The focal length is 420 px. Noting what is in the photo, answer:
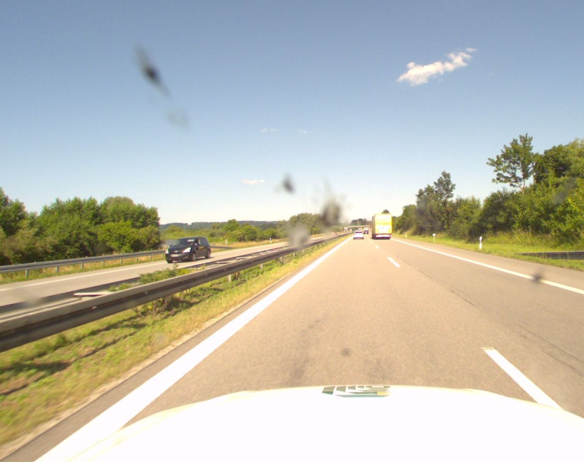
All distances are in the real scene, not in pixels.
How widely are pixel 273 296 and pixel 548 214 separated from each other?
905 inches

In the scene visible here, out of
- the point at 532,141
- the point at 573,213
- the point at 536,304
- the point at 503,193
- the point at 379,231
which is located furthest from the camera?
the point at 379,231

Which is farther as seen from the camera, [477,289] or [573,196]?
[573,196]

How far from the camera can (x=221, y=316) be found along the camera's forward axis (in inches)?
312

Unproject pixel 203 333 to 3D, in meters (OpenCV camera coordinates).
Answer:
(-1.29, 1.54, 6.67)

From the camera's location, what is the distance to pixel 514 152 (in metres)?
31.7

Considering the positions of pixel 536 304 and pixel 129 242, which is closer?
pixel 536 304

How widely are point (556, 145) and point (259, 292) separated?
207 feet

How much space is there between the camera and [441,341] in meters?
5.54

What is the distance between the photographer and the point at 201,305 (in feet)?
29.6

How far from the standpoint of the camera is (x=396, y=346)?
537cm

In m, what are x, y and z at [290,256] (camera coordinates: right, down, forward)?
(0.13, 1.43, 23.94)

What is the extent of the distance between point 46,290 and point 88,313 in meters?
11.4

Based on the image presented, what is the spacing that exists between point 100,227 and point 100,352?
45.4 metres

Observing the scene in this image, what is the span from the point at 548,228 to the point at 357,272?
1700 cm

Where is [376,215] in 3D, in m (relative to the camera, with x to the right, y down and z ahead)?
(13.44, -2.36, 63.33)

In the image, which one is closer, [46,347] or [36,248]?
[46,347]

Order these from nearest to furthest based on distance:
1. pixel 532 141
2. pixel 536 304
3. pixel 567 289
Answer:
pixel 536 304 → pixel 567 289 → pixel 532 141

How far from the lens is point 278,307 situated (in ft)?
27.9

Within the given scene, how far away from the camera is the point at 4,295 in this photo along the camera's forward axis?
597 inches

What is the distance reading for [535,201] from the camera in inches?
1121

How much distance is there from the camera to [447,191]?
2223 inches

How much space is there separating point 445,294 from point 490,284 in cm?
218
